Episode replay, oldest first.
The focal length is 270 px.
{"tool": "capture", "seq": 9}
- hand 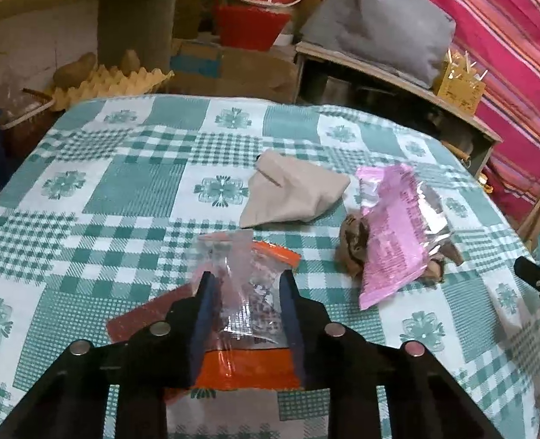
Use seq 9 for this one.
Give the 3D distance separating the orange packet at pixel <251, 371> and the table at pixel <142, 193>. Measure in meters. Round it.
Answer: 0.18
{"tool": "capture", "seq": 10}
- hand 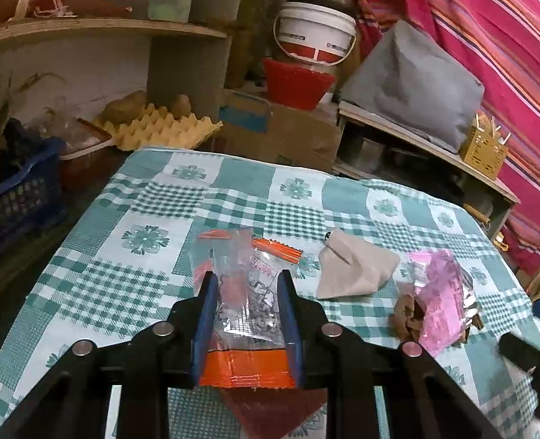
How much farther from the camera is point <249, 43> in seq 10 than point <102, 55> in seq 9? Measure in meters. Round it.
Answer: 0.21
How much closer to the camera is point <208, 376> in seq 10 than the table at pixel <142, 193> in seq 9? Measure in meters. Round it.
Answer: 0.13
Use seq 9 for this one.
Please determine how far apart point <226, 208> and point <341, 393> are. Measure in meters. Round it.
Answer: 0.19
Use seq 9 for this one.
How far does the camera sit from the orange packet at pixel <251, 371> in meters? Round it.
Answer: 0.09
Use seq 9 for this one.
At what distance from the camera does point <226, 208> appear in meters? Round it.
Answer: 0.22
